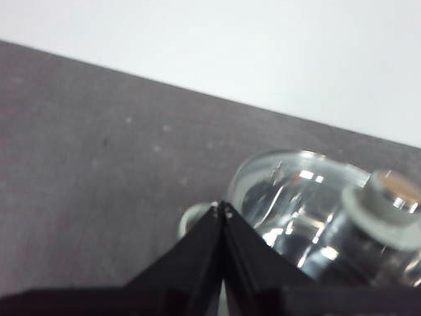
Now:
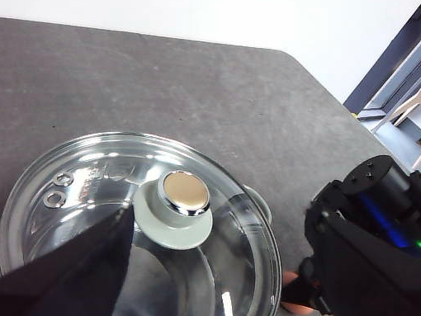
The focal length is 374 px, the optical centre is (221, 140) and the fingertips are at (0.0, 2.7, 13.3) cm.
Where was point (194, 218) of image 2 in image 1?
[409, 214]
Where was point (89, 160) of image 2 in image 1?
[300, 177]
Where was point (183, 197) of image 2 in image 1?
[398, 193]
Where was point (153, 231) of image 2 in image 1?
[363, 221]
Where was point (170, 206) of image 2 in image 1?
[383, 198]
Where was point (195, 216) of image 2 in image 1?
[408, 214]
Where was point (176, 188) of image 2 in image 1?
[389, 181]
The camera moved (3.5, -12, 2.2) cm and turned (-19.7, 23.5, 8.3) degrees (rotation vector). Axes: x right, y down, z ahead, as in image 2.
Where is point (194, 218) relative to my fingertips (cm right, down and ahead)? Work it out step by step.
Match in image 1: (409, 214)
Lens distortion: small
With the camera's turn undone = (409, 214) rotated by (19.7, -23.5, -8.3) degrees = (240, 67)
Parallax in y = 67 - 218 = -151 px
Pixels from centre = 67 - 140 = -73 px
Depth = (focal length · move down - pixels from centre · move ahead) / parallax = (374 · (-12) - (-73) · 2.2) / (-151) = (-4488 - (-160.6)) / (-151) = -4327.4 / (-151) = 28.7 cm
Right of the camera = (x - centre x) · depth / focal length = (194 - 221) · 28.7 / 374 = -2.1 cm
Down from the camera = (y - centre y) · depth / focal length = (218 - 140) · 28.7 / 374 = 6.0 cm
From the fingertips = (right, down, depth) - fingertips = (-2.1, 6.0, 28.7) - (0.0, 2.7, 13.3) = (-2.1, 3.3, 15.4) cm
Between the fingers? no
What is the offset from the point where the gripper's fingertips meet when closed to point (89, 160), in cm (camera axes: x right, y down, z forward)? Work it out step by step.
Match in image 1: (300, 177)
Lens distortion: small
With the camera's turn undone = (300, 177) rotated by (19.7, -23.5, -8.3) degrees = (138, 44)
Parallax in y = 44 - 160 = -116 px
Pixels from centre = 44 - 140 = -96 px
Depth = (focal length · move down - pixels from centre · move ahead) / parallax = (374 · (-12) - (-96) · 2.2) / (-116) = (-4488 - (-211.2)) / (-116) = -4276.8 / (-116) = 36.9 cm
Right of the camera = (x - centre x) · depth / focal length = (89 - 221) · 36.9 / 374 = -13.0 cm
Down from the camera = (y - centre y) · depth / focal length = (160 - 140) · 36.9 / 374 = 2.0 cm
From the fingertips = (right, down, depth) - fingertips = (-13.0, 2.0, 36.9) - (0.0, 2.7, 13.3) = (-13.0, -0.7, 23.6) cm
Between the fingers? no
